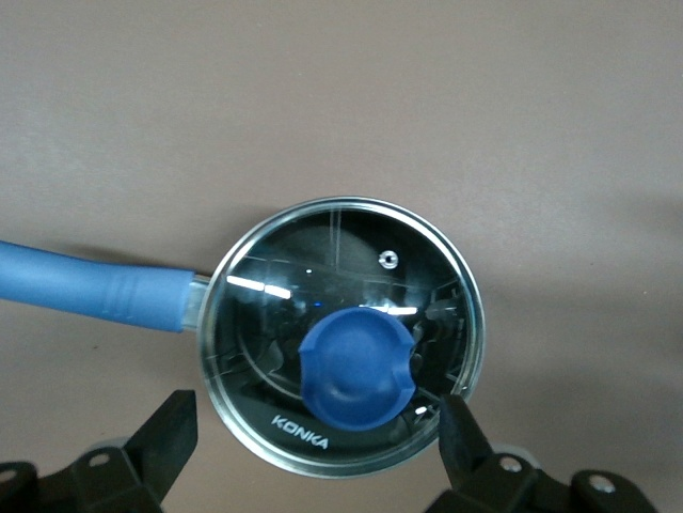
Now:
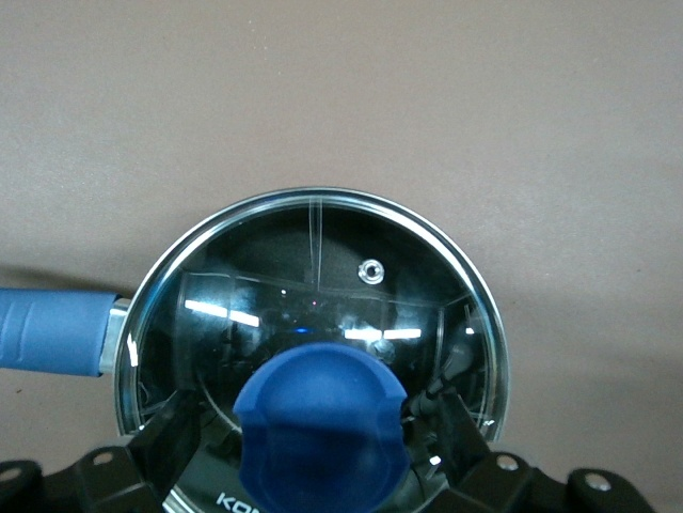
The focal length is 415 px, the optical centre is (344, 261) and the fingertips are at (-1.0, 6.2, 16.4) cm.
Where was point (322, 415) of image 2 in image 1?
[357, 355]
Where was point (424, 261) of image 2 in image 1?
[425, 253]
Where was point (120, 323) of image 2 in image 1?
[200, 293]
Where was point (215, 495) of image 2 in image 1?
[267, 417]
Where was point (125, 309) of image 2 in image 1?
[203, 283]
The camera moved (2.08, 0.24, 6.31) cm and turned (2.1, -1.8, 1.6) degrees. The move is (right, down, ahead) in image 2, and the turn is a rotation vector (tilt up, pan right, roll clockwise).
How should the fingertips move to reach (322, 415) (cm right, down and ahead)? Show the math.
In image 1: (357, 355)
Lens distortion: small
Without the rotation = (357, 355) rotated by (-2.1, 1.8, -1.6) degrees = (373, 371)
Parallax in x = 373 − 322 = 51 px
Pixels from centre = 373 − 344 = 29 px
Depth = (focal length × move right − pixels from centre × move ahead) ÷ parallax = (415 × 2.08 − 29 × 6.31) ÷ 51 = (863.2 − 182.99) ÷ 51 = 680.21 ÷ 51 = 13.3 cm
Right of the camera = (x − centre x) × depth ÷ focal length = (322 − 344) × 13.3 ÷ 415 = -0.7 cm
Down from the camera = (y − centre y) × depth ÷ focal length = (415 − 261) × 13.3 ÷ 415 = 4.9 cm
Offset = (right, down, depth) − fingertips = (-0.7, 4.9, 13.3) − (-1.0, 6.2, 16.4) = (0.3, -1.3, -3.1) cm
Between the fingers? maybe
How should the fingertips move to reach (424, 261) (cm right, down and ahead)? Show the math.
In image 1: (425, 253)
Lens distortion: small
Without the rotation = (425, 253) rotated by (-2.1, 1.8, -1.6) degrees = (439, 266)
Parallax in x = 439 − 424 = 15 px
Pixels from centre = 439 − 344 = 95 px
Depth = (focal length × move right − pixels from centre × move ahead) ÷ parallax = (415 × 2.08 − 95 × 6.31) ÷ 15 = (863.2 − 599.45) ÷ 15 = 263.75 ÷ 15 = 17.6 cm
Right of the camera = (x − centre x) × depth ÷ focal length = (424 − 344) × 17.6 ÷ 415 = 3.4 cm
Down from the camera = (y − centre y) × depth ÷ focal length = (261 − 261) × 17.6 ÷ 415 = 0.0 cm
Offset = (right, down, depth) − fingertips = (3.4, 0.0, 17.6) − (-1.0, 6.2, 16.4) = (4.4, -6.2, 1.2) cm
Between the fingers? no
